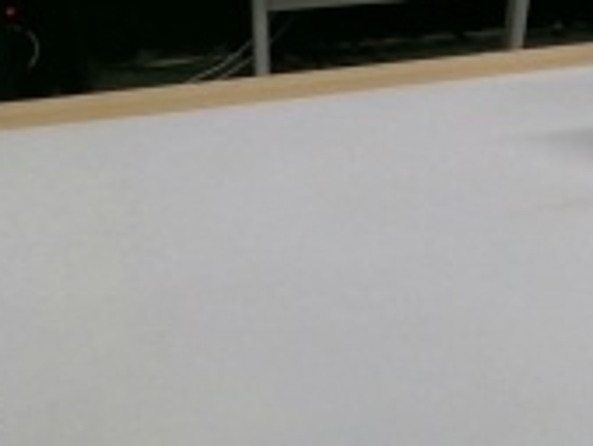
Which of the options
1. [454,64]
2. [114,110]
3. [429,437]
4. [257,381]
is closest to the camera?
[429,437]

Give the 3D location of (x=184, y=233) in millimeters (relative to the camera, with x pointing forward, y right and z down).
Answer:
(333, -49, 5)

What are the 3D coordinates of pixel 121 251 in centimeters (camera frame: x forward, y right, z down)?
(32.3, -7.5, 1.2)

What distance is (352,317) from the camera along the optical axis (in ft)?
0.918

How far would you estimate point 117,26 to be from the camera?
2.080m

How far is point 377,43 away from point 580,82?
6.106 feet

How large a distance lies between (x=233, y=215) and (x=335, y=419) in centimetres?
13.1

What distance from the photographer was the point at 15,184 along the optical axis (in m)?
0.377

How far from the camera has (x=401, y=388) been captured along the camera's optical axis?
24.9 centimetres

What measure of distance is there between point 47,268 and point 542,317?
0.196 metres

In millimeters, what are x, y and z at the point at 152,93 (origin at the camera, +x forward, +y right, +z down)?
(467, -89, -80)

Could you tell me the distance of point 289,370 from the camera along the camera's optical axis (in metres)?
0.258

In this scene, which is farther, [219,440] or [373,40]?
[373,40]

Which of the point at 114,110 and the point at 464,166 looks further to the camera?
the point at 114,110

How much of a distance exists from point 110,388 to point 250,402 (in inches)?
1.89

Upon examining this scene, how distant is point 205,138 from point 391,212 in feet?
0.402

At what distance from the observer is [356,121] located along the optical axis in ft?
1.392

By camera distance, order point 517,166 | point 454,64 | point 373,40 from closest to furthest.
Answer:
point 517,166 < point 454,64 < point 373,40

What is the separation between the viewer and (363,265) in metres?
0.308

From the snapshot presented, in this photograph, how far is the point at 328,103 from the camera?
44.4 centimetres

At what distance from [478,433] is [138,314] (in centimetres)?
13.0

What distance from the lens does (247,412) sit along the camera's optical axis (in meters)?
0.243

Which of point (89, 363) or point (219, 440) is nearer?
point (219, 440)
